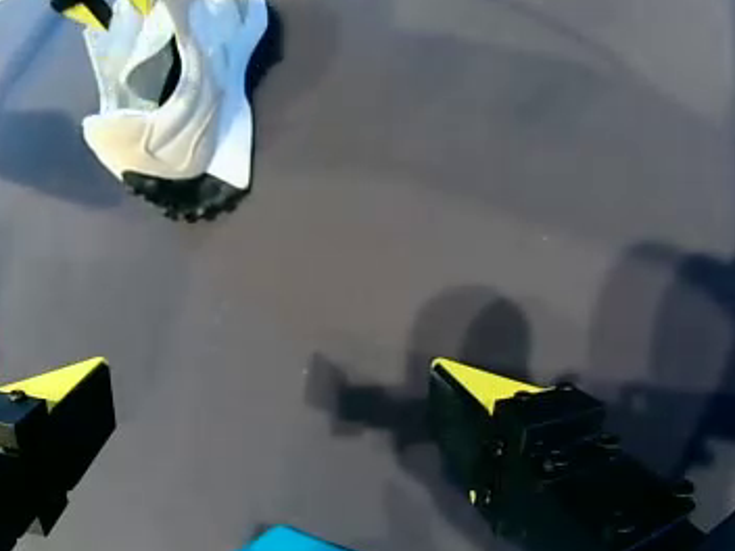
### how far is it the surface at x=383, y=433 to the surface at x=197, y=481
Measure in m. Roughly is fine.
Approximately 0.15 meters.

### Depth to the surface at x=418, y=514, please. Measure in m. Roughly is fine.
Approximately 0.25 meters.

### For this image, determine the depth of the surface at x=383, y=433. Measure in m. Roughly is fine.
Approximately 0.26 meters.

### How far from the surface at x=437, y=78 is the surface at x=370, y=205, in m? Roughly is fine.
Approximately 0.10 meters.

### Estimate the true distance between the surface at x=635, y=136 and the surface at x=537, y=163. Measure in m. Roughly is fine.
Approximately 0.08 meters.

